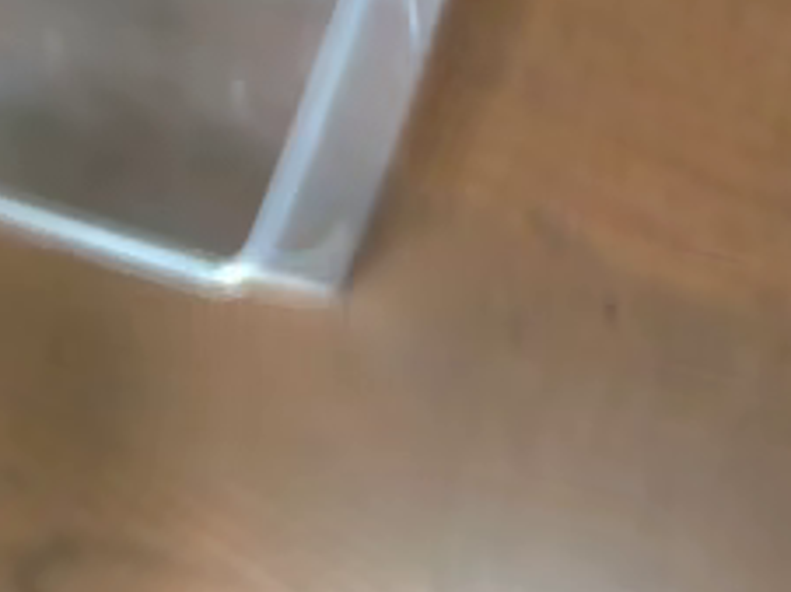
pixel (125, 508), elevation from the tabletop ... 0 cm
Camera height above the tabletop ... 45 cm
